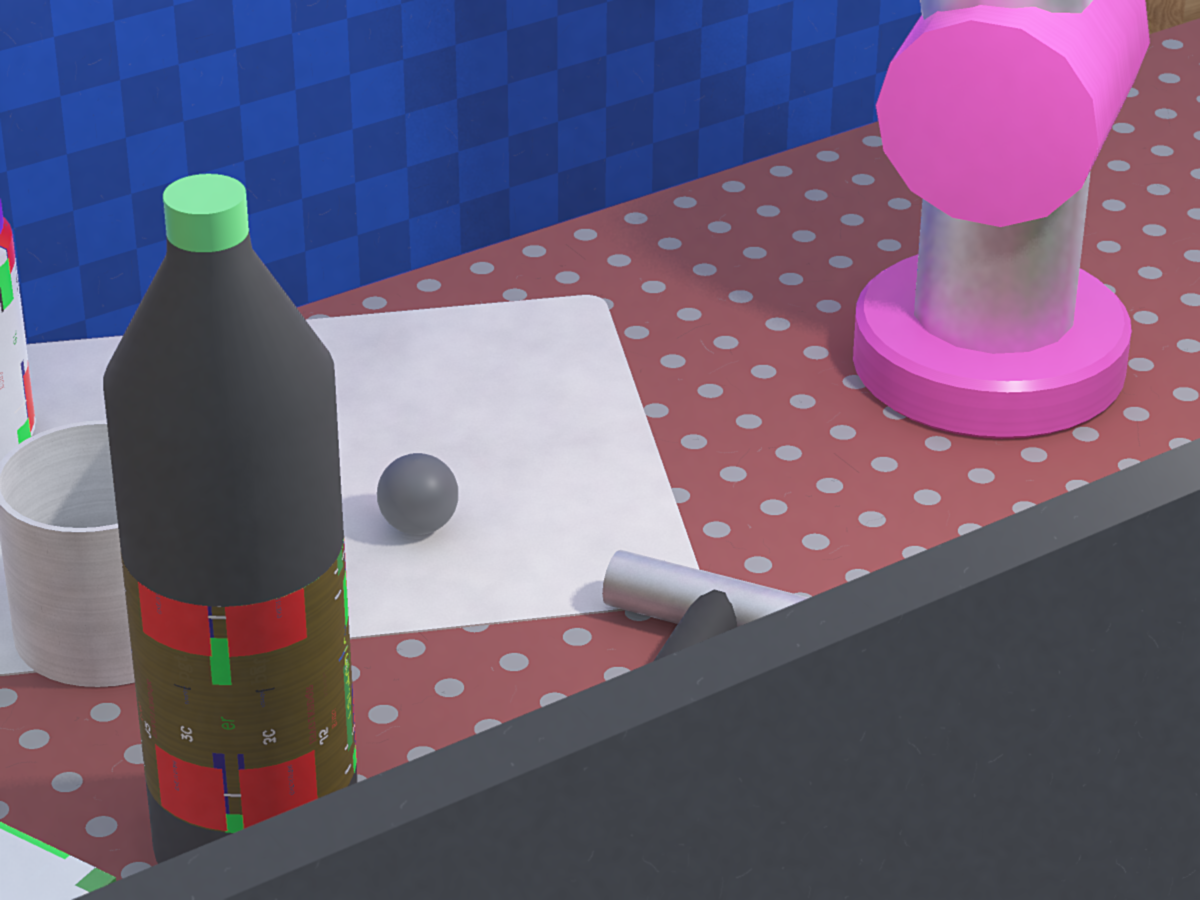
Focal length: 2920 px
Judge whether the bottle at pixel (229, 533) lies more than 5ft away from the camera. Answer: no
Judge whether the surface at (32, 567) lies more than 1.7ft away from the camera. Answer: yes
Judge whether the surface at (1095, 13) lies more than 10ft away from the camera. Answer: no
